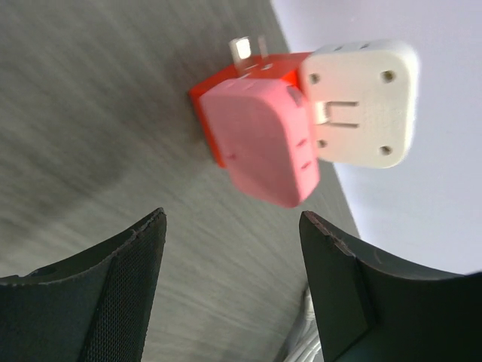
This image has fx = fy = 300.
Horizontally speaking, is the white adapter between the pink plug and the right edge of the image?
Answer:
Yes.
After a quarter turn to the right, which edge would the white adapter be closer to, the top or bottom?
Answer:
Bottom.
